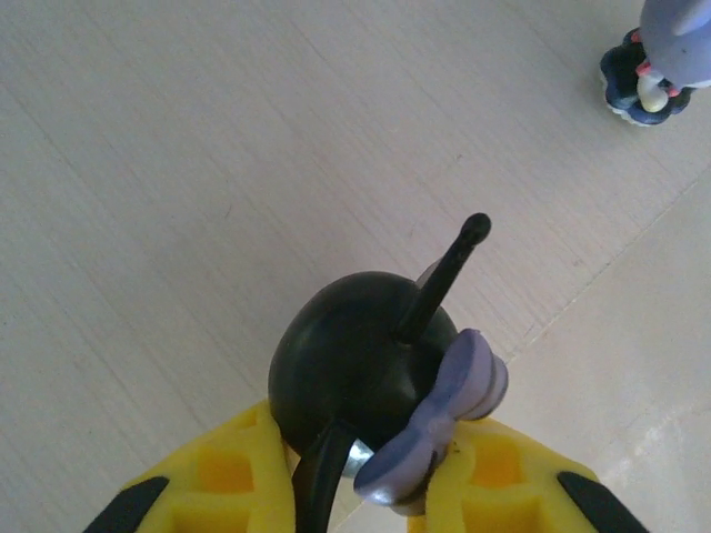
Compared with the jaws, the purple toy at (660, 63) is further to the right in the image.
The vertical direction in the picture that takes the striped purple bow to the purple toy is up.
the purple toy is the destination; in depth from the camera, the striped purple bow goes farther
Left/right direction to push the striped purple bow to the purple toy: right.
